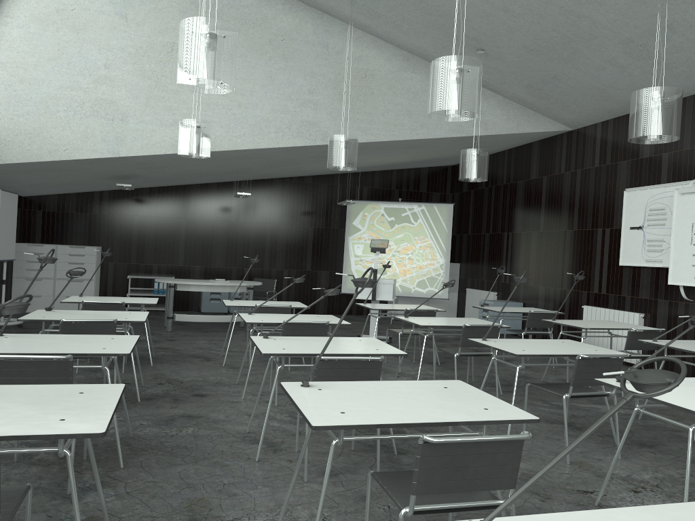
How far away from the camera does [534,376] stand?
21.7 ft

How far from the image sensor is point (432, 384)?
284 cm

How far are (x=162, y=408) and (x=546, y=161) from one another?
7.27 m

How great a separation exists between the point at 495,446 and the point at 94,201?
34.1ft

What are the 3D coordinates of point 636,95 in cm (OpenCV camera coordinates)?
(222, -127, 462)

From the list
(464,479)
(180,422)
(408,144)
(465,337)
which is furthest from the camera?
(408,144)

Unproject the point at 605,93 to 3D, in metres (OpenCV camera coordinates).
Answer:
(3.24, -2.09, 7.55)

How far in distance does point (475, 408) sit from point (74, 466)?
2303 millimetres

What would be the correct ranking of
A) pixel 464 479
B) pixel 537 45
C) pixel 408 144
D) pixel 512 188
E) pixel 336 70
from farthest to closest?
1. pixel 512 188
2. pixel 408 144
3. pixel 336 70
4. pixel 537 45
5. pixel 464 479

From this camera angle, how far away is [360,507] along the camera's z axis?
302 cm

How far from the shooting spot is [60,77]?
23.2 ft

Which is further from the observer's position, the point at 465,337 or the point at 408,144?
the point at 408,144

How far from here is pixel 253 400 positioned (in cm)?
499

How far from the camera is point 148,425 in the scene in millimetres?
4178

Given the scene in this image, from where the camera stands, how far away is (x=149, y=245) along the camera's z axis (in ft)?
36.6

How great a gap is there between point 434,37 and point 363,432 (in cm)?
535

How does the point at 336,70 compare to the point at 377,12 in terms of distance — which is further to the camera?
the point at 336,70

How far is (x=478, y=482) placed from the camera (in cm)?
201

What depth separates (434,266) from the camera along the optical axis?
36.8ft

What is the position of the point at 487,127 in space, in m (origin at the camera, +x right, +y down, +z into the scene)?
(1.99, -1.89, 8.56)

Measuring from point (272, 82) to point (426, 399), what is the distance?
6.09 m

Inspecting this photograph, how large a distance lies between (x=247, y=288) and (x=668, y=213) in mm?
5721
